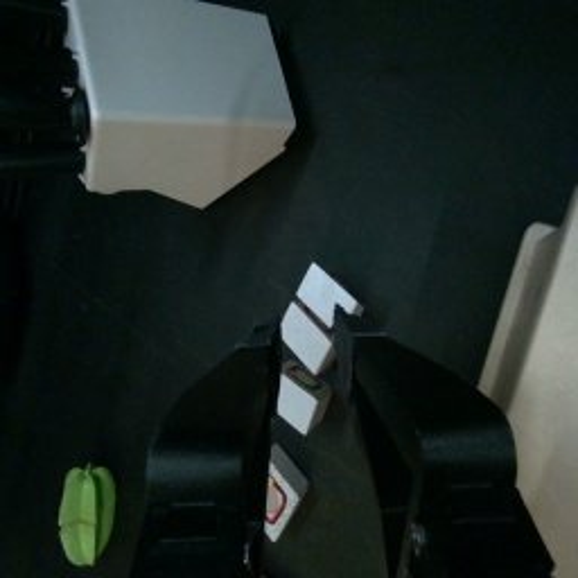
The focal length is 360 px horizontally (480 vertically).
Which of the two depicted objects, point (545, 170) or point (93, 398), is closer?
point (545, 170)

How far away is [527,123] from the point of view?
236 mm

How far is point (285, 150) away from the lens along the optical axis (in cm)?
31.1

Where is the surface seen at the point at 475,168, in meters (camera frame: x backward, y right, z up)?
(-0.247, 0.129, 0.063)

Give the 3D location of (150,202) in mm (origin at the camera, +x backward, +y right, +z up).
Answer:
(-378, -151, 68)

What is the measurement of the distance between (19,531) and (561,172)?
0.635 metres

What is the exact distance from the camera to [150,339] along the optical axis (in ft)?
1.199

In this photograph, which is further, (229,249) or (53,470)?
(53,470)

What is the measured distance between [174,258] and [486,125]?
0.285m

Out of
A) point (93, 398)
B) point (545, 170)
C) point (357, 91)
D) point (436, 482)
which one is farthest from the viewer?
point (93, 398)

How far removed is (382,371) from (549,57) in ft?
0.792

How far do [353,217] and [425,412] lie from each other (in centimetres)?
21.6

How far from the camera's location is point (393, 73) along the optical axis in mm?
276

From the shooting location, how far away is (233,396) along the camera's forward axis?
8.6 cm

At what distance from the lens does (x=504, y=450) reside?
71 mm

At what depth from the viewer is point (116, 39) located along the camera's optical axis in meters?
0.225

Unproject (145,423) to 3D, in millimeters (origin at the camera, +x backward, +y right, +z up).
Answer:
(-363, -150, -105)

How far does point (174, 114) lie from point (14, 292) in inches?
14.97

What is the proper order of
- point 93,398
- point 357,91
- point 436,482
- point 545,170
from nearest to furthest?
point 436,482 → point 545,170 → point 357,91 → point 93,398

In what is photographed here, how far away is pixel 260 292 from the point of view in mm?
314

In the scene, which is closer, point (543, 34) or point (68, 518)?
point (543, 34)

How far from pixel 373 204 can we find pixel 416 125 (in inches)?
2.11

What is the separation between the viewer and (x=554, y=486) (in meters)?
0.130
